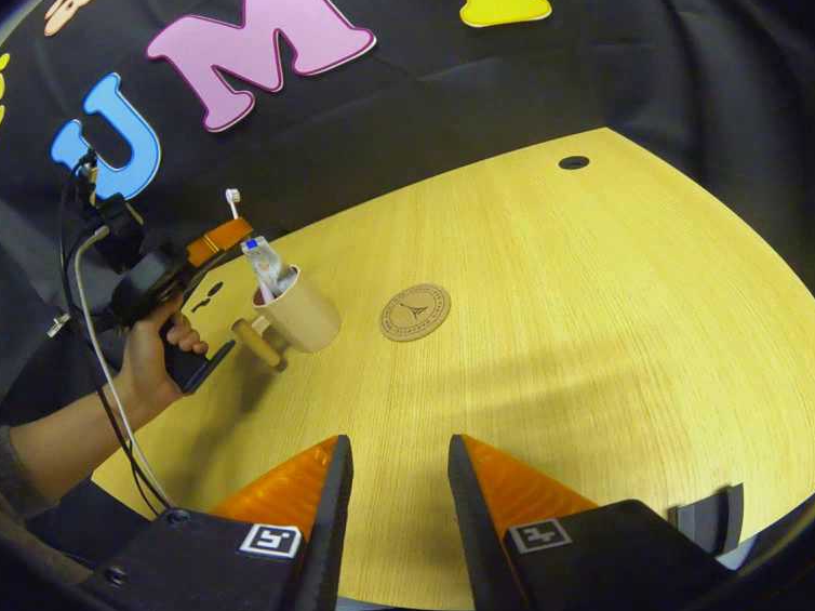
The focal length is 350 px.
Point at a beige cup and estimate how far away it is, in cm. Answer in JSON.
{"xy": [298, 310], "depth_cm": 39.3}
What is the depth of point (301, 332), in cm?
40.4
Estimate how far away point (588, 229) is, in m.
0.356
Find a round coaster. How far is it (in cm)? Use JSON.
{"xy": [414, 313], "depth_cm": 39.4}
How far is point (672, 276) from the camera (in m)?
0.249
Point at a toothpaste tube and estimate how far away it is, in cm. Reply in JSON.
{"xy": [263, 261], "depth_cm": 36.5}
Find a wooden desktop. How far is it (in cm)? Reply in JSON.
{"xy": [617, 323], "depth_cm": 25.3}
